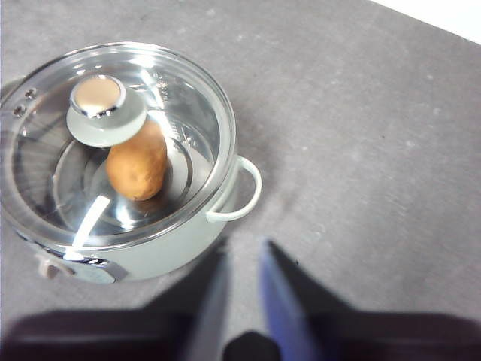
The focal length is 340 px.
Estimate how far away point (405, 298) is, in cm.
41.1
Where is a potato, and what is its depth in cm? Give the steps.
Pixel: (137, 161)
Edges: (112, 186), (165, 146)
Span in pixels = sqrt((165 - 112)**2 + (186 - 146)**2) = 66 px
True span ~ 7.1 cm
Depth = focal length * true span / span in pixels = 340 * 7.1 / 66 = 36.6 cm
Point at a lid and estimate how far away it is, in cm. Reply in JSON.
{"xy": [61, 201], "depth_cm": 39.6}
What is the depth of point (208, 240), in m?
0.383
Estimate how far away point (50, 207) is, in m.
0.371
